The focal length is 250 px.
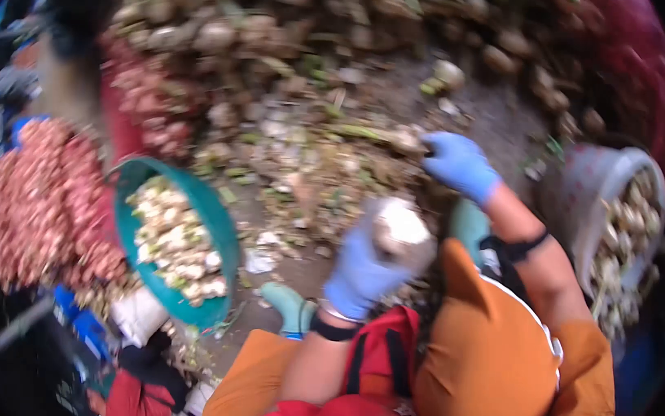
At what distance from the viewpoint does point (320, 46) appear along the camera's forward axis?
1.277 feet

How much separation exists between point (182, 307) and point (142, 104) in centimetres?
64.3

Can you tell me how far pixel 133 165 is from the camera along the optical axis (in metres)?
0.682

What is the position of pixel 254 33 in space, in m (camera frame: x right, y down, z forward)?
(-0.111, -0.251, 0.283)

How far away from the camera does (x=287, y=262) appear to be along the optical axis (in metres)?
0.660

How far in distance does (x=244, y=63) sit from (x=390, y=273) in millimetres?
409

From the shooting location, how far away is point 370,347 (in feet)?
1.243

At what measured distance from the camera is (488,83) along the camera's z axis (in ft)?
1.242

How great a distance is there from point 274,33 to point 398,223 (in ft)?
1.097

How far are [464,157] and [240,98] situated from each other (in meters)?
0.422

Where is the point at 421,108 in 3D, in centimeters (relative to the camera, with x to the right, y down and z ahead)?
(17.8, -19.7, 44.5)

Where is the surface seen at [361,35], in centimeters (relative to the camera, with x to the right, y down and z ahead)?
(5.4, -30.5, 36.6)

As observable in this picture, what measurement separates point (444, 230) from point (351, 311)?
11.73 inches

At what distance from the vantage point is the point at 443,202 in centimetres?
45.4

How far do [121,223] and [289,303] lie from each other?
0.637 metres

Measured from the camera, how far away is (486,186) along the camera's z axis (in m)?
0.297

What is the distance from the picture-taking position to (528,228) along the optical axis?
0.253m

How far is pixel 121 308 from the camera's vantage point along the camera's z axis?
85.8 centimetres
